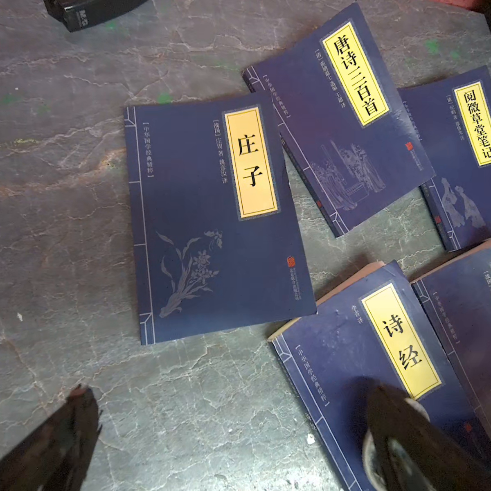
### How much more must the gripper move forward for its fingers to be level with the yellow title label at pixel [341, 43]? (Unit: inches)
About 10.9 in, forward only.

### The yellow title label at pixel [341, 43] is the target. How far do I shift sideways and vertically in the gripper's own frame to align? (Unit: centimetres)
Go 11.1 cm right and 13.2 cm up.

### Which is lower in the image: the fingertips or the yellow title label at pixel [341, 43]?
In the image, the fingertips appear lower than the yellow title label at pixel [341, 43].

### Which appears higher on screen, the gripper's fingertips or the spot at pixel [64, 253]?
The spot at pixel [64, 253] is higher in the photo.

